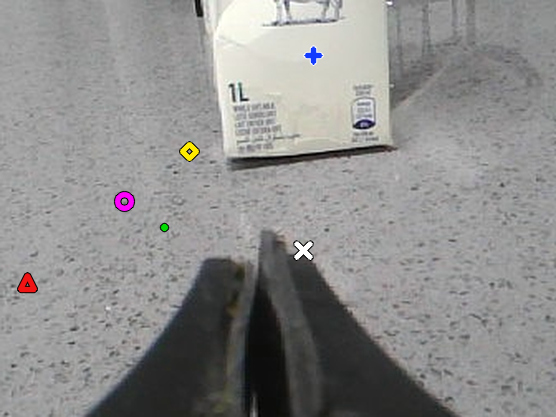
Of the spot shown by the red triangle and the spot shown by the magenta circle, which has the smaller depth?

The spot shown by the red triangle.

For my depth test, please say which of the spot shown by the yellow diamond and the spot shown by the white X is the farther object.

The spot shown by the yellow diamond.

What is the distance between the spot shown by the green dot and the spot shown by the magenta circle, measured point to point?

~3.2 cm.

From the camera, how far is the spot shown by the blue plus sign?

~33.0 cm.

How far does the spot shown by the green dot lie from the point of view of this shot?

~31.8 cm.

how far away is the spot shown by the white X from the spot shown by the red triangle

~10.0 cm.

